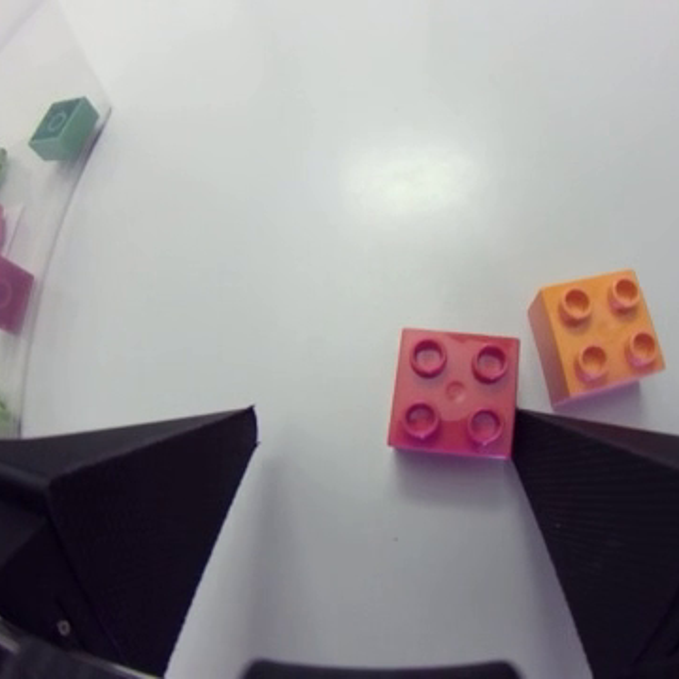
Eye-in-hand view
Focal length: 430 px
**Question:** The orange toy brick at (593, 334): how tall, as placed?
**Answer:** About 2.3 cm

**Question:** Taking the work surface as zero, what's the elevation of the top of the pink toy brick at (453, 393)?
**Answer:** About 2.2 cm

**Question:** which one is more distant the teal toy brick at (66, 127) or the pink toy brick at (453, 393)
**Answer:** The teal toy brick

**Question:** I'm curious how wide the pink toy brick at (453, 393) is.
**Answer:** About 3.0 cm

